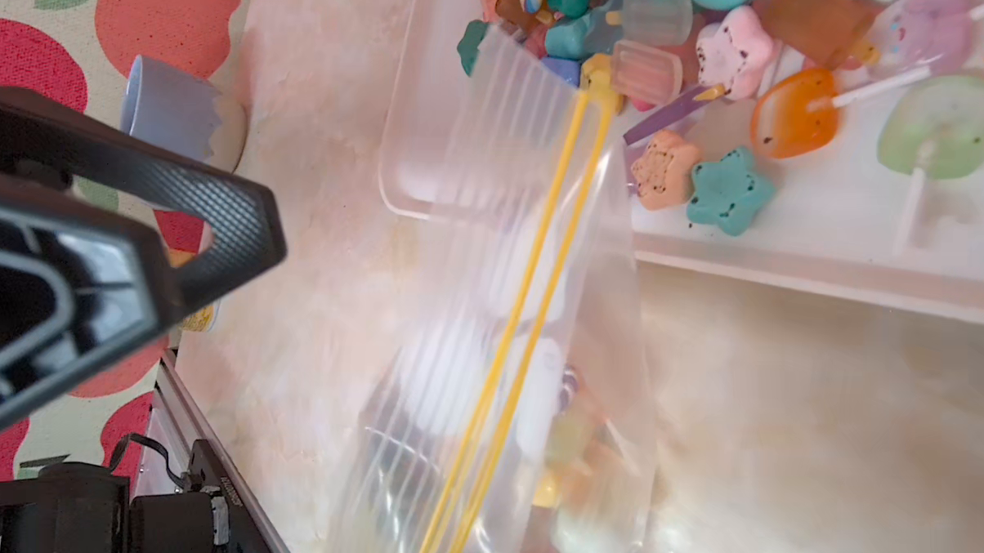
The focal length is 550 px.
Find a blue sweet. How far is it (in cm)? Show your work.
Location: (729, 198)
Endpoints: (704, 162), (748, 227)
Apparent size = sqrt((748 - 704)^2 + (227 - 162)^2) = 78 px
Actual size: about 2.2 cm
Depth = focal length * actual size / apparent size = 550 * 2.2 / 78 = 15.5 cm
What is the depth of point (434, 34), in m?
0.307
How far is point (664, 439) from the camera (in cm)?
17.8
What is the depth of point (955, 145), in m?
0.128
